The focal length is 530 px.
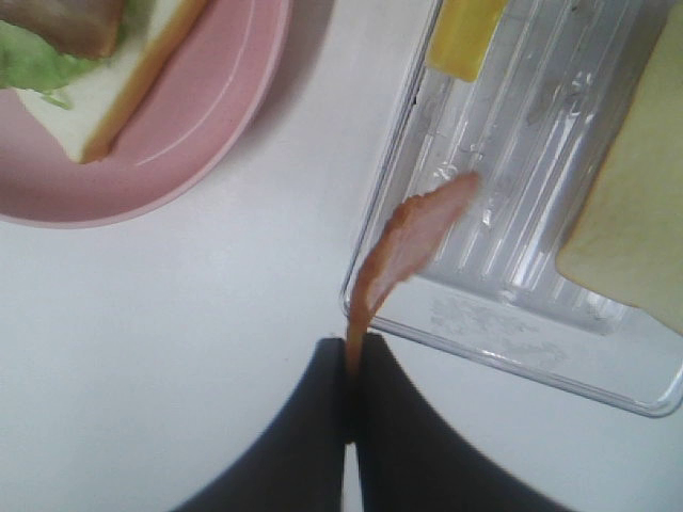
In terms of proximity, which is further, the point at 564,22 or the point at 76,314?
the point at 76,314

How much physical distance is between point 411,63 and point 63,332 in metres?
0.214

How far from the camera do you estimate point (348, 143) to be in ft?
0.754

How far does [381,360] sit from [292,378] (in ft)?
0.574

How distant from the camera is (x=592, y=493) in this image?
272 millimetres

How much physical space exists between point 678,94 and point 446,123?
0.081 meters

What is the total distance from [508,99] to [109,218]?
16.9 centimetres

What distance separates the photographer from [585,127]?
0.715ft

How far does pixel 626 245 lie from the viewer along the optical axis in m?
0.196

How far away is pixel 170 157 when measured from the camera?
229 mm

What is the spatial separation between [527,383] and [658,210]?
108mm

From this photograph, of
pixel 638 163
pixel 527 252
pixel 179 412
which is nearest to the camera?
pixel 638 163

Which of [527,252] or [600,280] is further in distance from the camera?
[527,252]

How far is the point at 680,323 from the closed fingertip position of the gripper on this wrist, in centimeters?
12.7

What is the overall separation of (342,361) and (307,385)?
12 millimetres

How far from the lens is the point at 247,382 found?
0.892 feet

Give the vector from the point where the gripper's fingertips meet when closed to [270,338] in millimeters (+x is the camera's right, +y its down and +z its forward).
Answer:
(-35, 19, 142)

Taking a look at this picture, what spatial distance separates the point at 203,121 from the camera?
0.224 metres

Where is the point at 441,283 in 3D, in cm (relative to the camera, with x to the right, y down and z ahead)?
(4.6, 2.1, 24.5)

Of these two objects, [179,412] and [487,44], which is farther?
[179,412]

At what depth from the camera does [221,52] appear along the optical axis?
0.216 m

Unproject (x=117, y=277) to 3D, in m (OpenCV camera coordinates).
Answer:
(-0.109, 0.020, 0.261)

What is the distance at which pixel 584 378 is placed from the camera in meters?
0.253

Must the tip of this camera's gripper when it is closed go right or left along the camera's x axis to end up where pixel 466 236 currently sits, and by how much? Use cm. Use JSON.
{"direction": "right", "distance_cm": 5.5}

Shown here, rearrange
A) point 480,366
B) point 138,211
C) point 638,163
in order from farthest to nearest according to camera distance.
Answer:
point 480,366 → point 138,211 → point 638,163

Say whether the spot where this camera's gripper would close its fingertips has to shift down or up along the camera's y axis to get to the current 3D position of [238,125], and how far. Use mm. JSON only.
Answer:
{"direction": "up", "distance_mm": 73}

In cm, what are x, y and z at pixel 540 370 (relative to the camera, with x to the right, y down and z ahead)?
(9.4, 6.3, 25.4)
